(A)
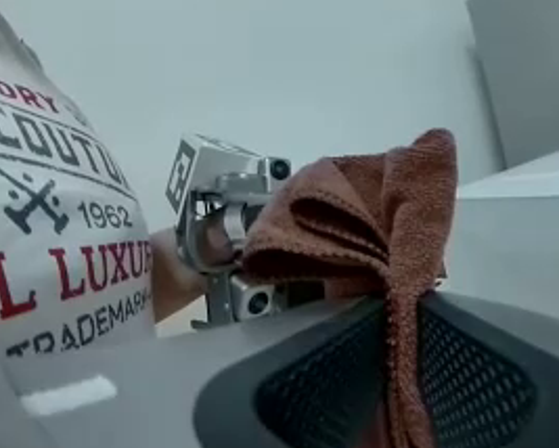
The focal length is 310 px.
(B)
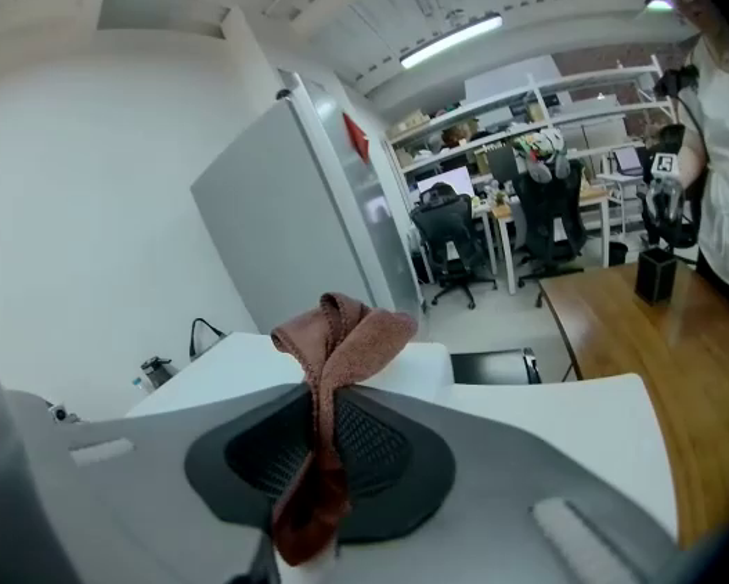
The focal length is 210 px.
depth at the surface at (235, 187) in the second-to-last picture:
25.3 centimetres
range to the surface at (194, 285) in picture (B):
65.8 centimetres
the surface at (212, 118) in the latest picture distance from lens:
70.0 centimetres
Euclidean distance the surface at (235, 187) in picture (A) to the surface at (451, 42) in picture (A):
94.7 centimetres
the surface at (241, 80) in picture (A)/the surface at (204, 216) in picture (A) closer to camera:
the surface at (204, 216) in picture (A)
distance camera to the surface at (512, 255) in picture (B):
242.5 centimetres
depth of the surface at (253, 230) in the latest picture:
56.7 centimetres
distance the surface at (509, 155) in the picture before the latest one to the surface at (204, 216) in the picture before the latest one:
82.0 centimetres
